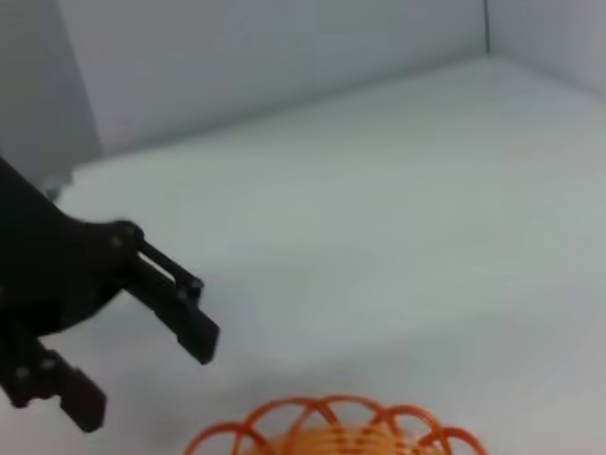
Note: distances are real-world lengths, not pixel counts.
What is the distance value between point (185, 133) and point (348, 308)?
1.234 ft

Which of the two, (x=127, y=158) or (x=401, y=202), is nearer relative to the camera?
(x=401, y=202)

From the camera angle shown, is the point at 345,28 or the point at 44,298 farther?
the point at 345,28

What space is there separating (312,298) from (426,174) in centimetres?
17.4

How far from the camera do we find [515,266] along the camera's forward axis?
1.676ft

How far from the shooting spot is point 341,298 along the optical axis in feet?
1.69

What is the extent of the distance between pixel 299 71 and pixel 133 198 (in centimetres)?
22.7

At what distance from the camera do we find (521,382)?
1.374 feet

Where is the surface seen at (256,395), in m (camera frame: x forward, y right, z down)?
(0.446, -0.024, 0.084)

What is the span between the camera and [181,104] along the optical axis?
814 mm

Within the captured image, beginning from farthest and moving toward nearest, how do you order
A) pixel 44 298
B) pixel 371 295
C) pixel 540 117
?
pixel 540 117
pixel 371 295
pixel 44 298

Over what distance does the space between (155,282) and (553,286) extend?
0.751 feet

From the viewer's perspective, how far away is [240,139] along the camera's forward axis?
78.3 cm

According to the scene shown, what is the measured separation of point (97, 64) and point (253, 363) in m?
0.41

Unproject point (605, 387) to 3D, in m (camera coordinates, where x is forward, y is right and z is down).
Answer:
(0.405, 0.140, 0.074)

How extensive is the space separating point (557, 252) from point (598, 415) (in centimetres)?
14.7

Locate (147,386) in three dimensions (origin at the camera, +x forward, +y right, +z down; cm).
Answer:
(46.9, -8.2, 8.4)

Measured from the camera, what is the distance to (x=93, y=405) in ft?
1.11

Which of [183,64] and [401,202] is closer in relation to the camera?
[401,202]

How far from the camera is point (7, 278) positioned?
0.35 m

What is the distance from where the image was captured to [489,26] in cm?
86.9

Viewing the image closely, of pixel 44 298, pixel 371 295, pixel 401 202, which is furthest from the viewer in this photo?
pixel 401 202

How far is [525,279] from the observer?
0.50m
